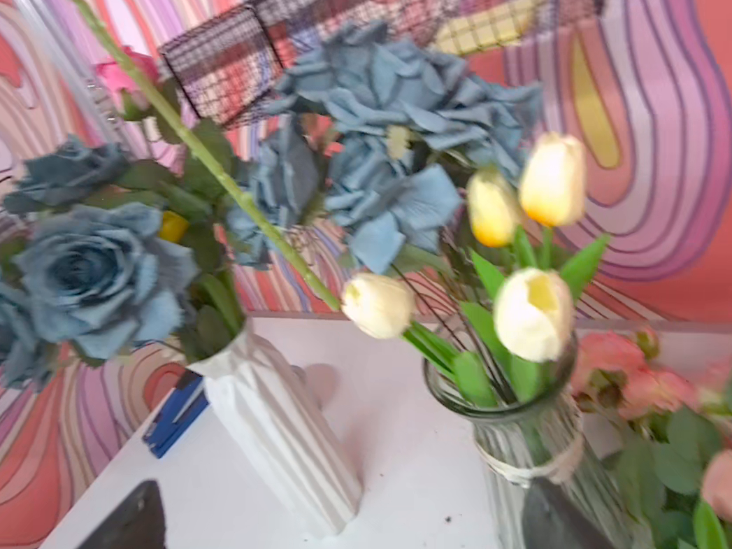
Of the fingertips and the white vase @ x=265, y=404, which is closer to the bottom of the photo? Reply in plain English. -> The fingertips are closer to the bottom edge than the white vase @ x=265, y=404.
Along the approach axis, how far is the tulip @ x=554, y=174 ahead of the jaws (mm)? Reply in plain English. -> Along the tool axis, the tulip @ x=554, y=174 sits beyond the tool tip by 170 millimeters.
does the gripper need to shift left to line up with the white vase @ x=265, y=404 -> yes
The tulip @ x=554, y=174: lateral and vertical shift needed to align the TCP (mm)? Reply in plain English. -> To face the tulip @ x=554, y=174 head-on, the hand should translate 106 millimeters to the right and 6 millimeters up.
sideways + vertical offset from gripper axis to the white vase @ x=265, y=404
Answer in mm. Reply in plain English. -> To line the gripper up with the white vase @ x=265, y=404 in its own frame, it should move 76 millimeters to the left and 227 millimeters down.
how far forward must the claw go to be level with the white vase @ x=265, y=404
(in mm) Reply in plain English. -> The along-axis distance from the fingertips to the white vase @ x=265, y=404 works out to 252 millimeters.
